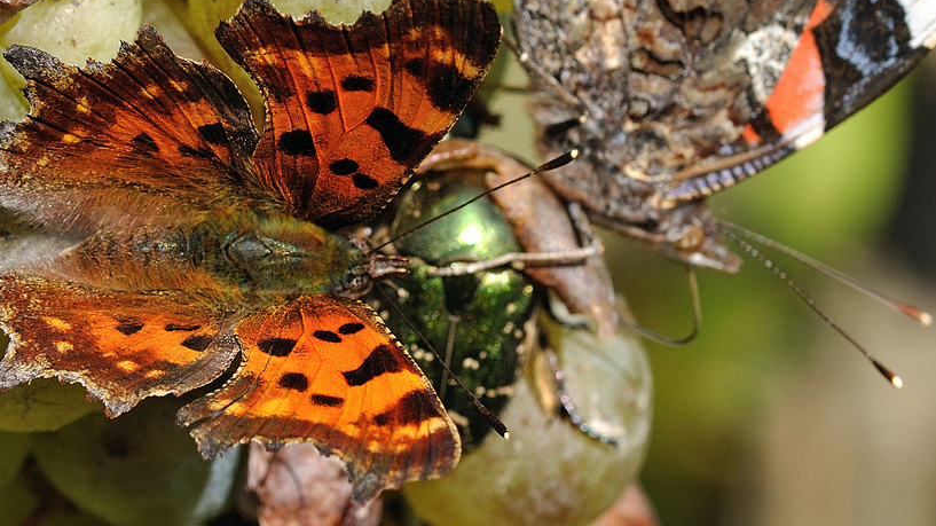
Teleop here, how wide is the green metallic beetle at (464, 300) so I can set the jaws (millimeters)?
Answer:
approximately 9 mm
